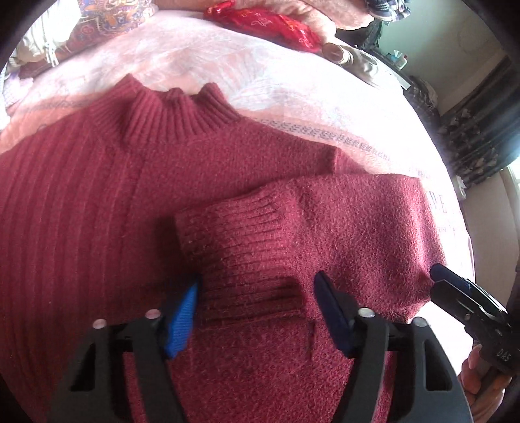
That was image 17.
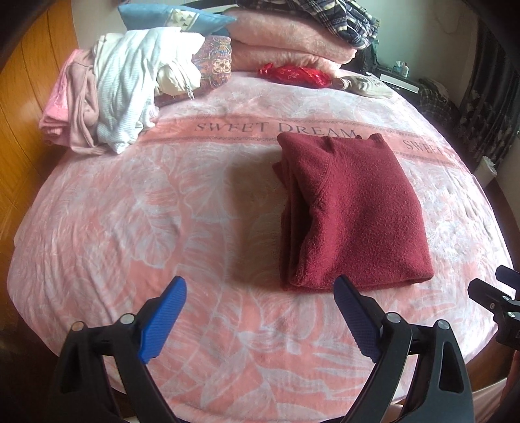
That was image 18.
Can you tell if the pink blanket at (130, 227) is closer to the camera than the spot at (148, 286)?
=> no
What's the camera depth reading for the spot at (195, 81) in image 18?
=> 430 millimetres
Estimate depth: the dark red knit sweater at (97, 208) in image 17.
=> 100 millimetres
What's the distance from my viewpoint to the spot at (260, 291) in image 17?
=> 105 millimetres
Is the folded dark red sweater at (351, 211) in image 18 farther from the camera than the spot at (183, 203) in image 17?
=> yes
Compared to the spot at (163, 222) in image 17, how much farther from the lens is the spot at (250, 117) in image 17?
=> 59 millimetres
